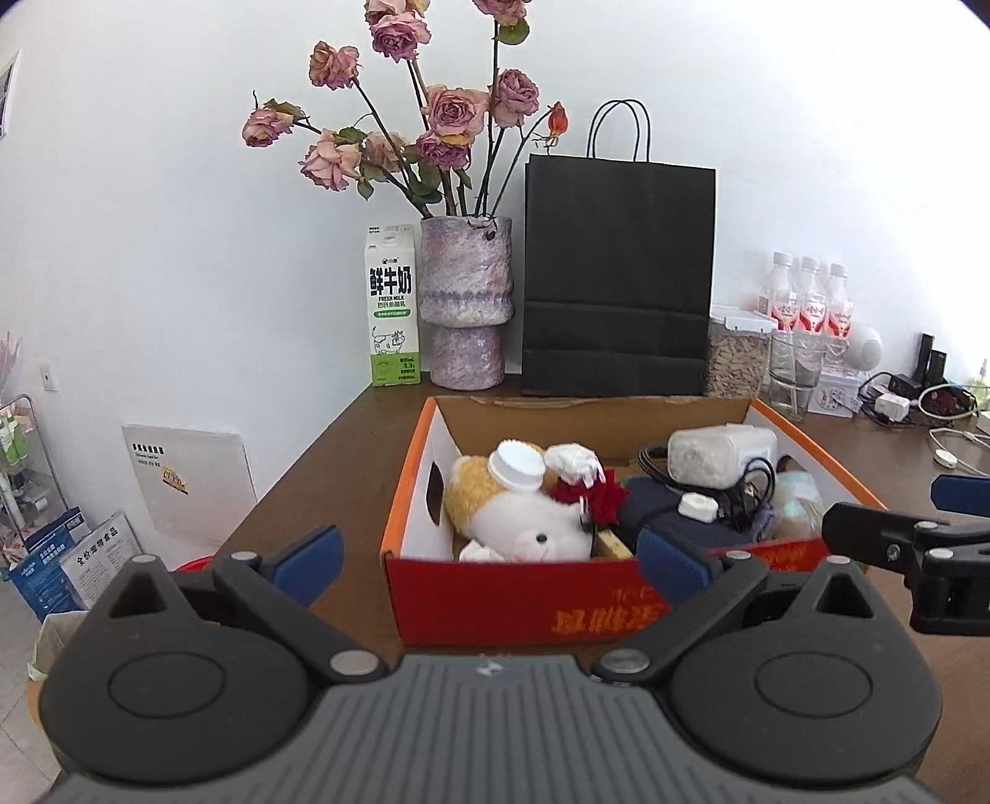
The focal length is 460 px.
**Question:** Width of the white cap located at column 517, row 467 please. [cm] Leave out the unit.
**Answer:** 4.0

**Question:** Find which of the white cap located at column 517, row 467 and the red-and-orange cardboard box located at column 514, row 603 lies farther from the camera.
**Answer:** white cap

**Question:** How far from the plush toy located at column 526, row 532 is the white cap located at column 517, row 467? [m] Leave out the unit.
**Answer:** 0.047

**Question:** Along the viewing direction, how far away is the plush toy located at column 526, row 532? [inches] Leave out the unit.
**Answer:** 11.1

